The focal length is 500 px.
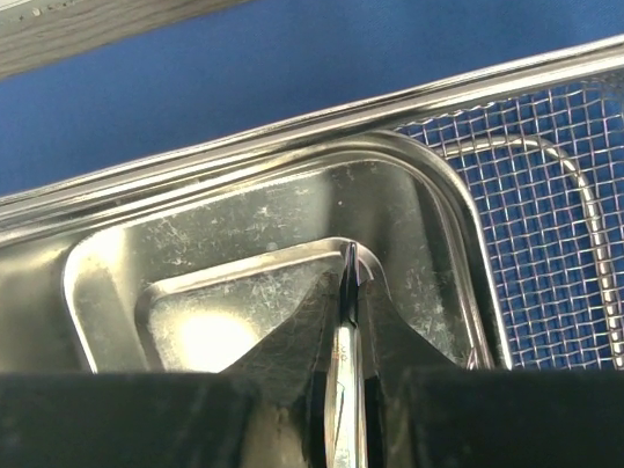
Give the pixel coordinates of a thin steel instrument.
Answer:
[346, 403]

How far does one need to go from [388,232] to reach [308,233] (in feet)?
0.090

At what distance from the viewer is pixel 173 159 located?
113mm

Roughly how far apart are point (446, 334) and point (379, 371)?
100mm

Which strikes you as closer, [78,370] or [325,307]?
[325,307]

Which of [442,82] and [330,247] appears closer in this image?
[442,82]

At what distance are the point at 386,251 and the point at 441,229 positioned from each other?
0.020m

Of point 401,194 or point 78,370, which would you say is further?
point 78,370

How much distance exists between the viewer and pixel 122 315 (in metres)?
0.194

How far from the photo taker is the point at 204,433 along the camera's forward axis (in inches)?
1.28

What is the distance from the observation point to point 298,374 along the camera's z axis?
0.257 ft

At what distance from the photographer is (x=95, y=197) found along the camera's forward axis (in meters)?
0.118

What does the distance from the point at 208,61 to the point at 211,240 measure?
0.062 meters

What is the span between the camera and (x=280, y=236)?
0.176 meters

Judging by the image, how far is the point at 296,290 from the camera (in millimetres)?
179

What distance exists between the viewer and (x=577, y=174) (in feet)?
0.503

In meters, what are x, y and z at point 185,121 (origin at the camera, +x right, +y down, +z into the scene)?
(-0.044, -0.040, 0.181)

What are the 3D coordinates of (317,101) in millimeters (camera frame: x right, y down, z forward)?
(2, -45, 170)
